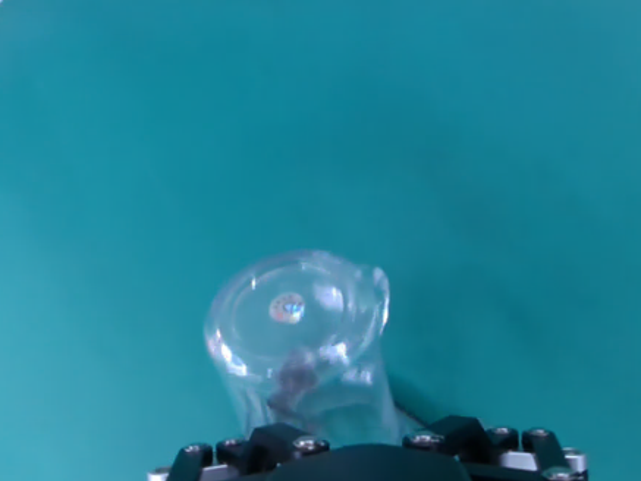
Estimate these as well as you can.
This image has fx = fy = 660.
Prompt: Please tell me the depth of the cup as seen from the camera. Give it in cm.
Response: Around 28.4 cm.

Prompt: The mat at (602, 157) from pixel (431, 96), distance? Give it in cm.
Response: Somewhere around 11.2 cm.

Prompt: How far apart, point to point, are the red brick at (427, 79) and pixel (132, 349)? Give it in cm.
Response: No red brick in view, so I can't say.

